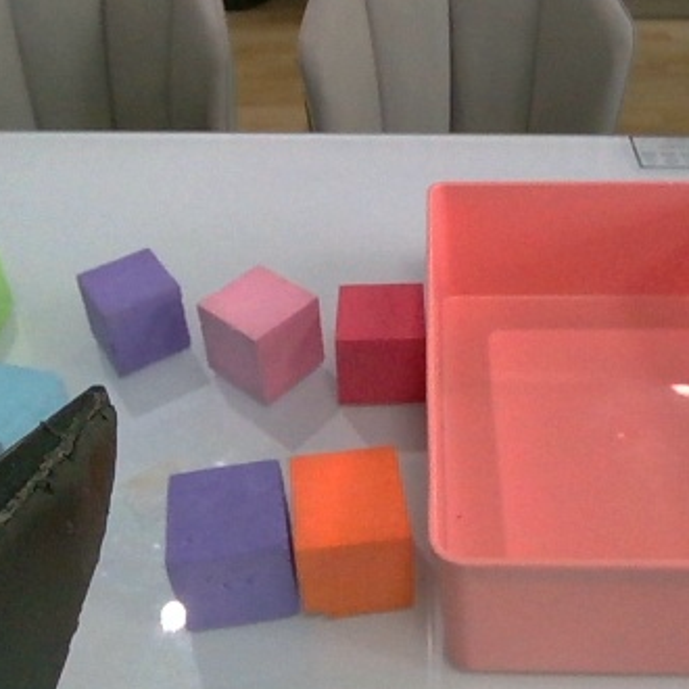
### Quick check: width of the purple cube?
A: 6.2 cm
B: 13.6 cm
A

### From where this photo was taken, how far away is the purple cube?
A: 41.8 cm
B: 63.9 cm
A

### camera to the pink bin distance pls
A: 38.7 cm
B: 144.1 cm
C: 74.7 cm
A

